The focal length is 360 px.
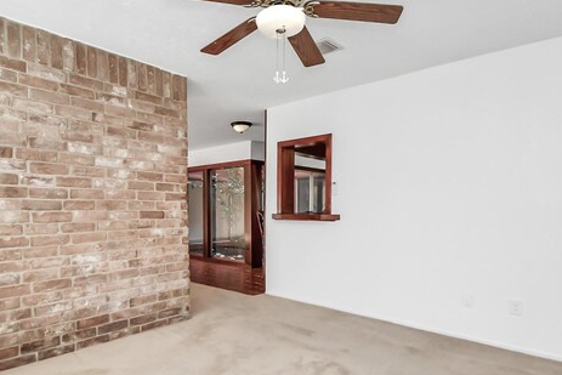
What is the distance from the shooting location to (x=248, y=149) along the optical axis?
22.3 ft

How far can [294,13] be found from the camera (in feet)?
6.00

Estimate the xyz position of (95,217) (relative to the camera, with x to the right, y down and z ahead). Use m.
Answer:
(-1.51, 0.25, 2.81)

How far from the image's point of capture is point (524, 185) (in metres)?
2.92

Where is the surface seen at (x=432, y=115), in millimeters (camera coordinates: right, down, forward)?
(1388, -649, 3406)

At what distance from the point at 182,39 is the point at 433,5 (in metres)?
1.75

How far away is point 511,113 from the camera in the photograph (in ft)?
9.90

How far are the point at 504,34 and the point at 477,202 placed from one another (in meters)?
1.30

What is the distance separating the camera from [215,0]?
5.91 ft

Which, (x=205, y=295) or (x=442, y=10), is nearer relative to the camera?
(x=442, y=10)

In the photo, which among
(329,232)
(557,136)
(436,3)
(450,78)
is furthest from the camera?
(329,232)

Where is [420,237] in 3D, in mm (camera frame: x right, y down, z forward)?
(1307, 478, 3407)

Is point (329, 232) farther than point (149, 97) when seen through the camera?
Yes

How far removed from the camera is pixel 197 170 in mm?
7565

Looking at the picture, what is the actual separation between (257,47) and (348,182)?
67.7 inches

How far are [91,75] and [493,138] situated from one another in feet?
10.9

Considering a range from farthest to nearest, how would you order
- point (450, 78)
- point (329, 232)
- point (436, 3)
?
1. point (329, 232)
2. point (450, 78)
3. point (436, 3)

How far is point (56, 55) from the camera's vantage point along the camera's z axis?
266cm

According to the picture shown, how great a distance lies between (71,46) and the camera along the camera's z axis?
108 inches

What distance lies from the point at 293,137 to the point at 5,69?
9.49 feet

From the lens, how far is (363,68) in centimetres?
342

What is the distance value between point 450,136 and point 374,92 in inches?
35.5

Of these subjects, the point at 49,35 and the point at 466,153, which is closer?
the point at 49,35
